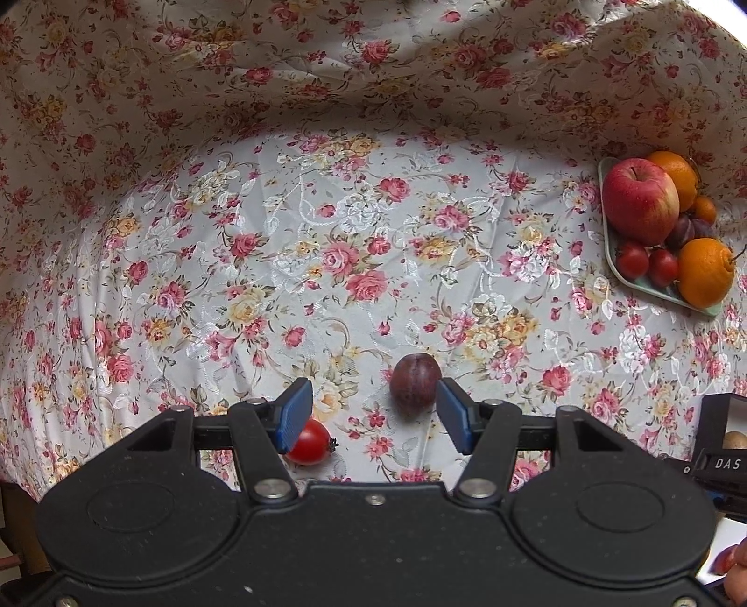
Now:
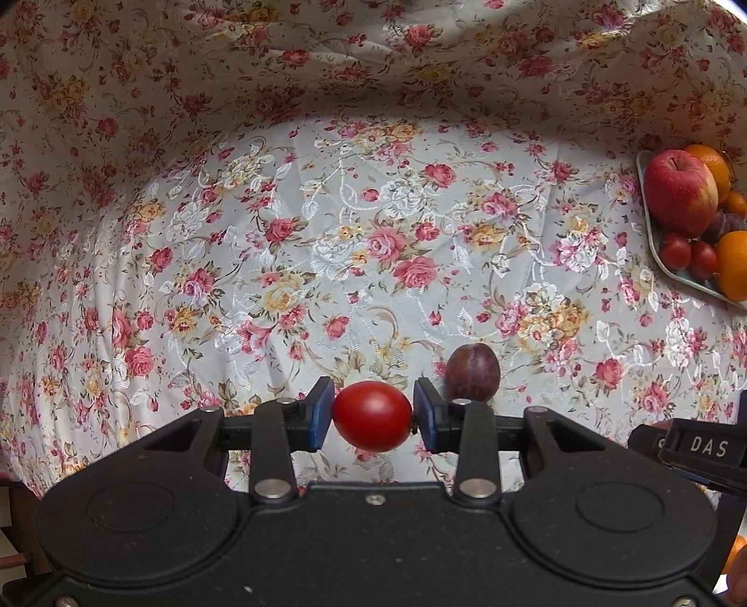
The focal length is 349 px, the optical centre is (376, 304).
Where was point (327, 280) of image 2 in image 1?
[286, 293]
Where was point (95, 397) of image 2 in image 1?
[81, 401]
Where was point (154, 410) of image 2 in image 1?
[135, 413]
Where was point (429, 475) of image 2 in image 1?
[378, 473]
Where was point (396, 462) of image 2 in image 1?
[348, 461]
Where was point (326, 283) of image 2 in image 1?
[284, 296]
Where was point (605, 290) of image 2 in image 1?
[555, 299]
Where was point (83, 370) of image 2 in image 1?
[70, 376]
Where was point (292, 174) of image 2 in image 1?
[255, 190]
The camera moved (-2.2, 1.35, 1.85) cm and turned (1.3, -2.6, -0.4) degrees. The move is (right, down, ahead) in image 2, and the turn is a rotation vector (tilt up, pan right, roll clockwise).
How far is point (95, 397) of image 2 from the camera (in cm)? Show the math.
Match in image 1: (81, 401)
Lens distortion: too large to triangulate
Depth by eye ≈ 21.8 cm
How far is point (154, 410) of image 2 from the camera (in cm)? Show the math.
Match in image 1: (135, 413)
Lens distortion: too large to triangulate
Depth by eye ≈ 21.6 cm
